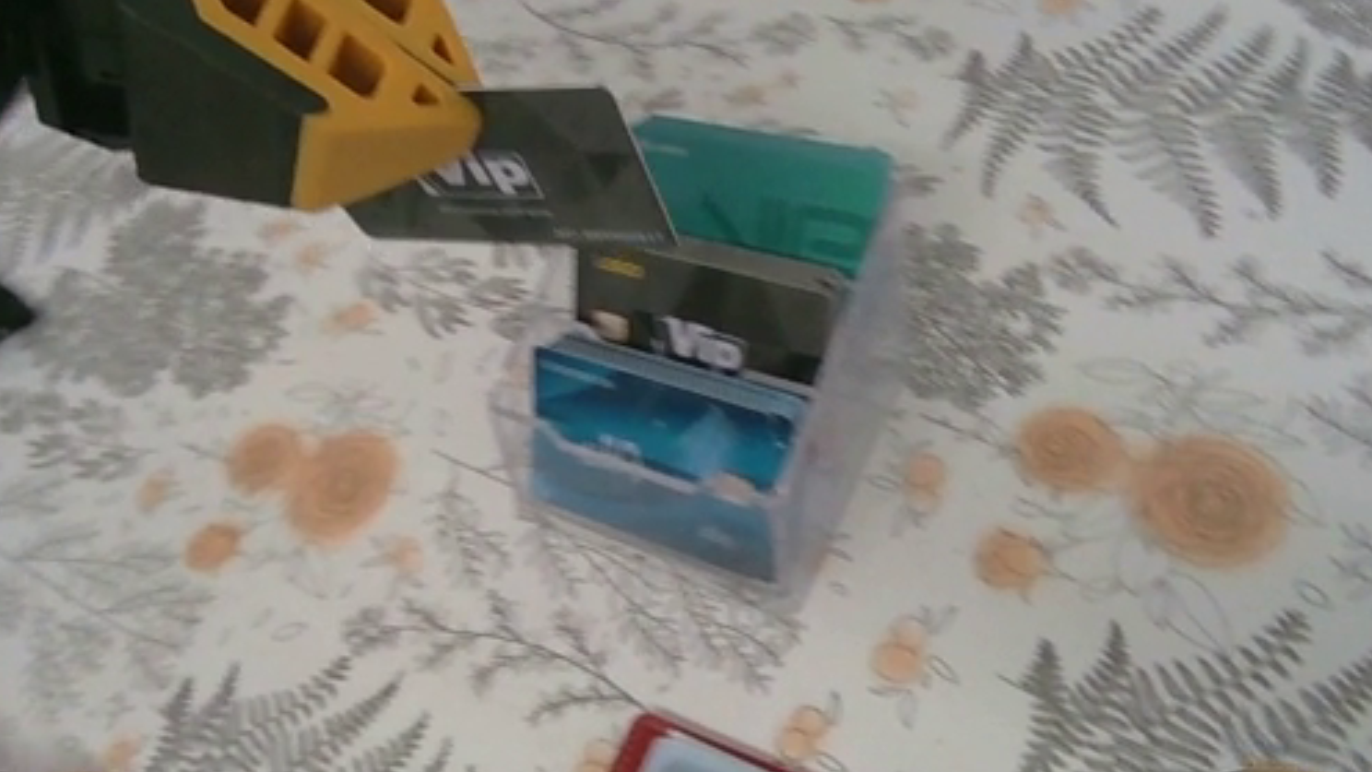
Question: From this photo, how wide is the blue credit card at (701, 427)?
Answer: ~1.3in

Question: In terms of distance to the camera, which is greater: the blue credit card at (701, 427) or the dark Vip card at (551, 172)?
Answer: The blue credit card

